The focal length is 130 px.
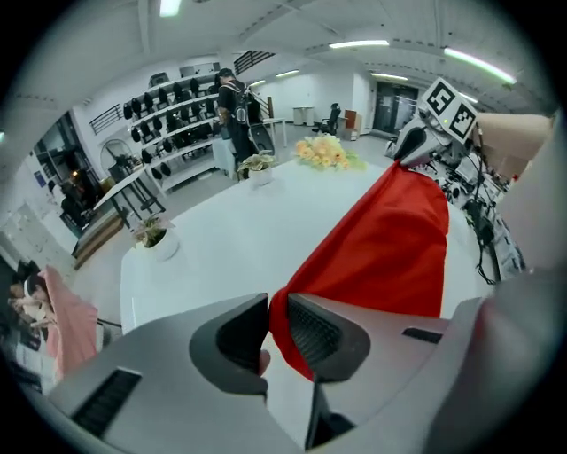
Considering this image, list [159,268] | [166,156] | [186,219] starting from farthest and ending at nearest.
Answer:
[166,156], [186,219], [159,268]

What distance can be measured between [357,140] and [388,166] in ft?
6.642

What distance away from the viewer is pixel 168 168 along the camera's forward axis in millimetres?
1839

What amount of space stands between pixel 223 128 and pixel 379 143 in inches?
191.25

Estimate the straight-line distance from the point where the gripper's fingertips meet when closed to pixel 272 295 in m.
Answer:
0.065

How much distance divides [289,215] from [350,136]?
4.927 m

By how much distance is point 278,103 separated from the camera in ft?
15.090

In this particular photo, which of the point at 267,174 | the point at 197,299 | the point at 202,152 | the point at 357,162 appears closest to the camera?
the point at 197,299

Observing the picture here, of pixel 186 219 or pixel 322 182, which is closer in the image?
pixel 186 219

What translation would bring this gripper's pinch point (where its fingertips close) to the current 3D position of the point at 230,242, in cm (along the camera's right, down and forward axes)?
(-9.4, -2.6, 11.5)

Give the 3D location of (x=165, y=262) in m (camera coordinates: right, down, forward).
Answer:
(-0.215, 0.065, 0.200)

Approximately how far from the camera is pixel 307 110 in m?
4.174

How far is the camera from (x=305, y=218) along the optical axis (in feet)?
0.829

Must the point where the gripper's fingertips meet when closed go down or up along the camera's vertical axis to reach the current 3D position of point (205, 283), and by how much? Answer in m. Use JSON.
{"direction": "down", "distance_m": 0.030}

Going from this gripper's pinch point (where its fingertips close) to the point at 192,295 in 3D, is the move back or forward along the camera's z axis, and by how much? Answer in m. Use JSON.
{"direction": "forward", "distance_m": 0.051}

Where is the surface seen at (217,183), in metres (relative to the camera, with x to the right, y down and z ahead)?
(-1.088, -0.766, 2.138)

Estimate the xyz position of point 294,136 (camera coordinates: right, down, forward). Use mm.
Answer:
(478, -3011, 3901)

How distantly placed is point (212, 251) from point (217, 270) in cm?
4.1

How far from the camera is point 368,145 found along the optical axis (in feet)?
10.674

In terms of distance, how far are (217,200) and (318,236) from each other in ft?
0.836

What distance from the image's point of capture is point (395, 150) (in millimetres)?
2439

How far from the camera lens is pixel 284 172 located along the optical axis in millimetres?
388

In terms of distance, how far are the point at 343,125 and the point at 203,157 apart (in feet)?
14.273

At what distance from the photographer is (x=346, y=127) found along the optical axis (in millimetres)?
3662

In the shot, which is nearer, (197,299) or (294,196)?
(197,299)

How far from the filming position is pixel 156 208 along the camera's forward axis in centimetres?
179.0

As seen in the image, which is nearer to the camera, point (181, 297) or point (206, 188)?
point (181, 297)
